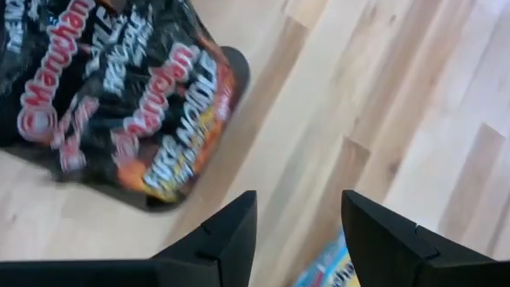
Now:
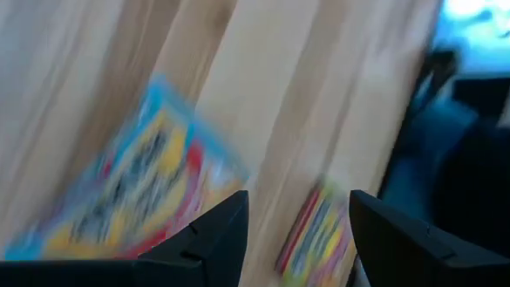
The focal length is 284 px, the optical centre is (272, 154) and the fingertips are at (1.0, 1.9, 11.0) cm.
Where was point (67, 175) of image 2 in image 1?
[291, 274]
